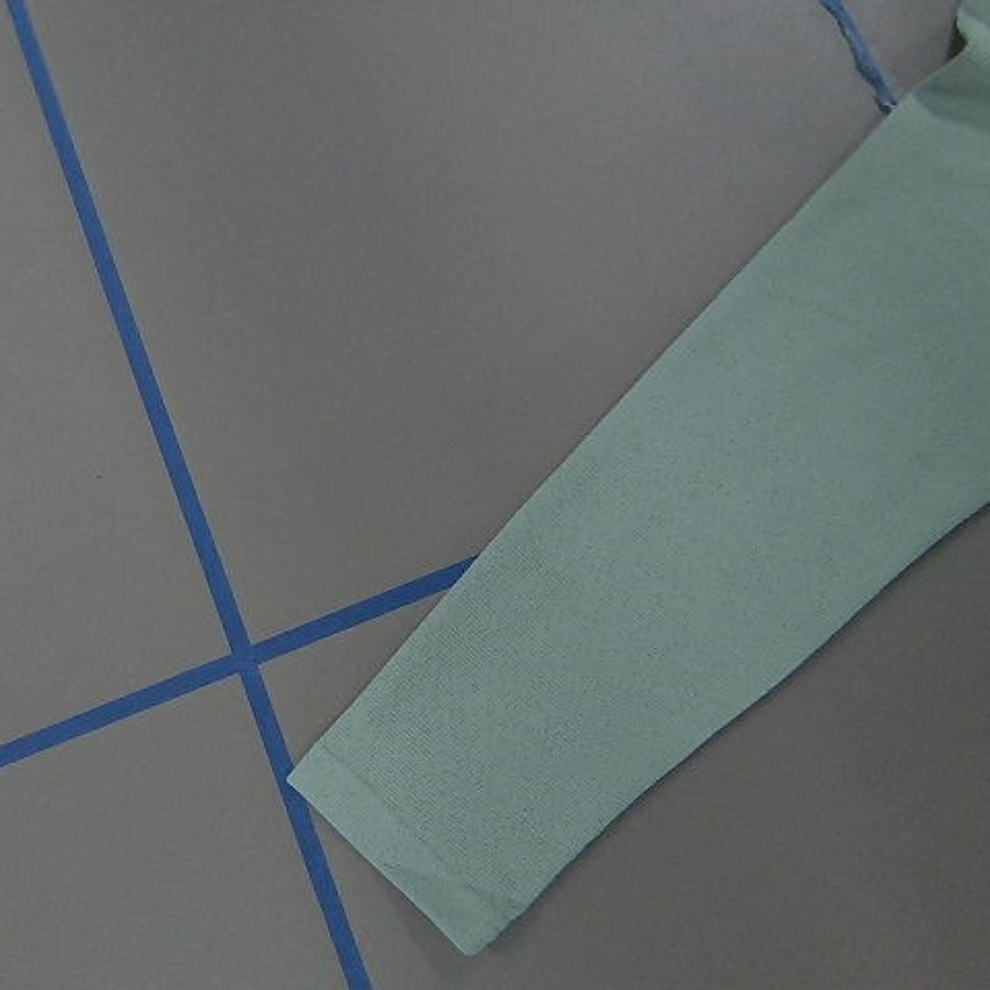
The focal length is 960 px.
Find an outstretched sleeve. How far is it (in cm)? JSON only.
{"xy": [877, 376], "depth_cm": 46.4}
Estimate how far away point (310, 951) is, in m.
0.446
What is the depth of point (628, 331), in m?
0.478
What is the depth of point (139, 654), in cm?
47.4
